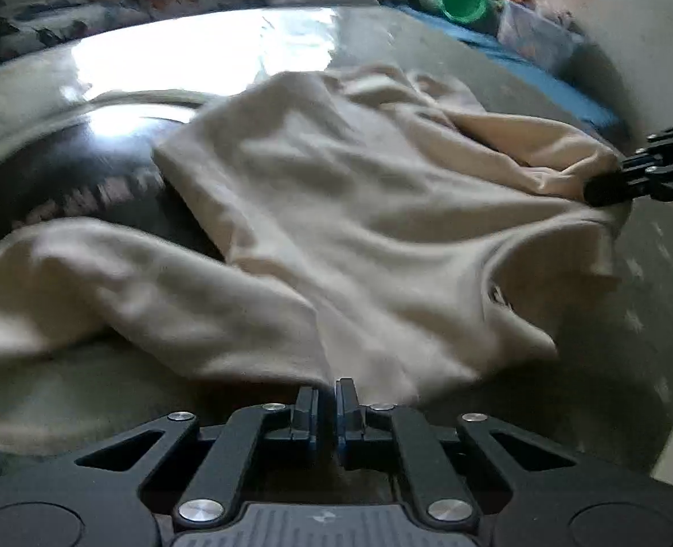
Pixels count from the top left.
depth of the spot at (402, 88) 37.4 centimeters
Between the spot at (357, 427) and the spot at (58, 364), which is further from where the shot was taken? the spot at (58, 364)
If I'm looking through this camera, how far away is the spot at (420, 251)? 23.9 centimeters
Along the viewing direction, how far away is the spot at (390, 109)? 35.7 centimeters
